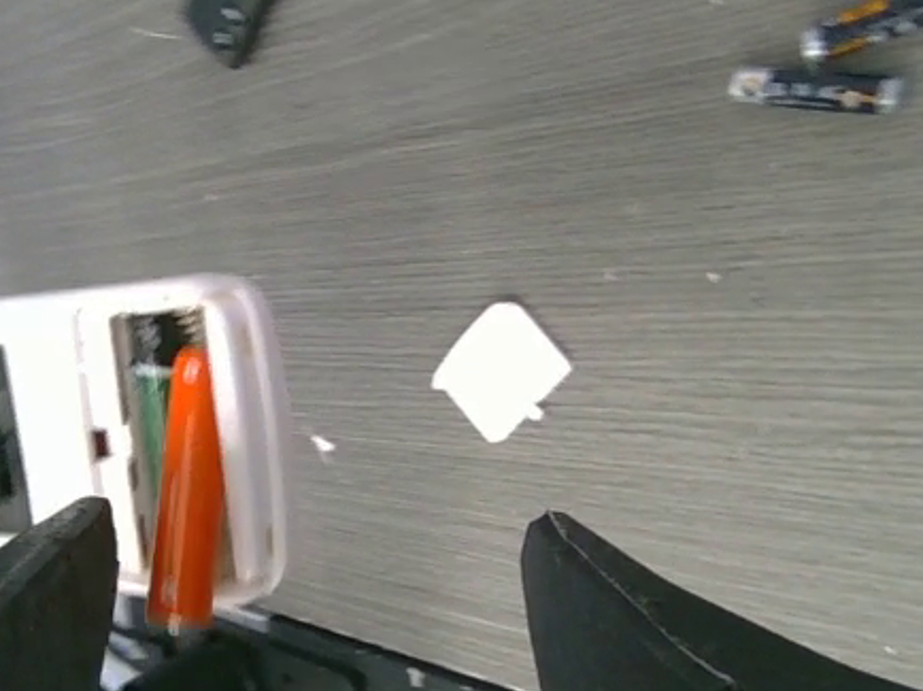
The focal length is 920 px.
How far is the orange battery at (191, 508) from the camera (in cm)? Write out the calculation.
Actual size ≈ 4.2 cm
Opposite edges: (178, 630), (207, 362)
Apparent size = √((207 - 178)² + (630 - 362)²) = 270 px
Depth = focal length × actual size / apparent size = 920 × 4.2 / 270 = 14.3 cm
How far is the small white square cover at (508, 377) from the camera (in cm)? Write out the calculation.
Actual size ≈ 3.8 cm
Opposite edges: (464, 334), (537, 405)
Apparent size = √((537 - 464)² + (405 - 334)²) = 102 px
Depth = focal length × actual size / apparent size = 920 × 3.8 / 102 = 34.3 cm
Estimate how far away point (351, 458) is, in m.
0.417
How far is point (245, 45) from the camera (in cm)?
37.8
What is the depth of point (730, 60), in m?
0.260
